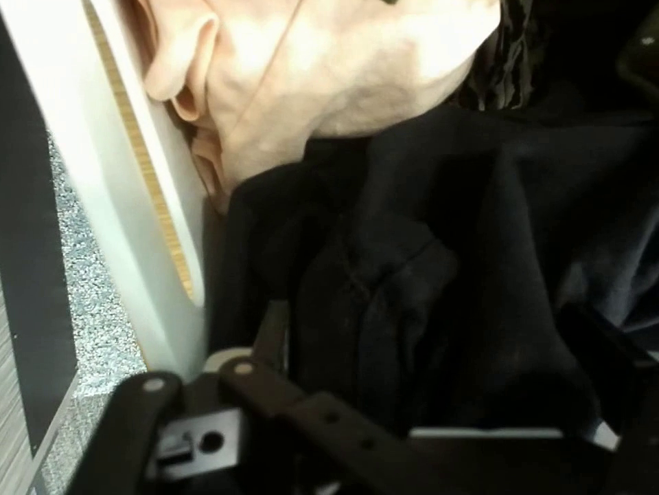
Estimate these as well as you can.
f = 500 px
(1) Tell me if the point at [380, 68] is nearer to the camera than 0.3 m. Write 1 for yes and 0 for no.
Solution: 1
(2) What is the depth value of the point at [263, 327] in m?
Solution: Approximately 0.137 m
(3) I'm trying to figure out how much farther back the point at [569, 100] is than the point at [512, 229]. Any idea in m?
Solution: Approximately 0.090 m
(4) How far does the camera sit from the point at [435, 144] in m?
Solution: Approximately 0.178 m
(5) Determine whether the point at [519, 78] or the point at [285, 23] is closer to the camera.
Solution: The point at [285, 23]
